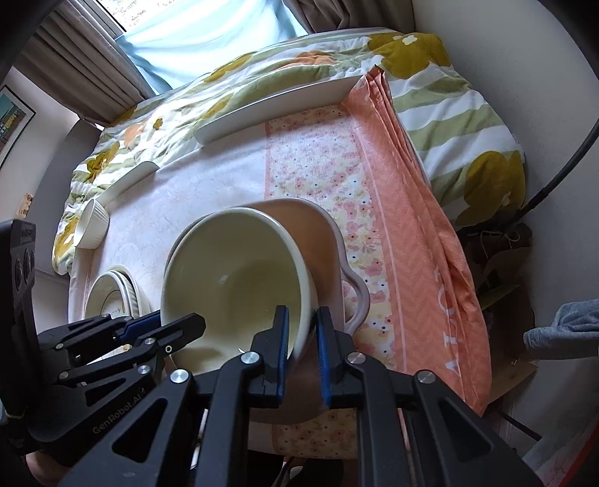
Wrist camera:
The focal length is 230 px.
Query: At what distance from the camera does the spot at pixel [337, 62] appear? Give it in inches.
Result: 20.6
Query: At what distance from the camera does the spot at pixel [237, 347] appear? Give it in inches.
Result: 5.7
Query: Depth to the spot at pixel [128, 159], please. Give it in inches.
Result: 30.4
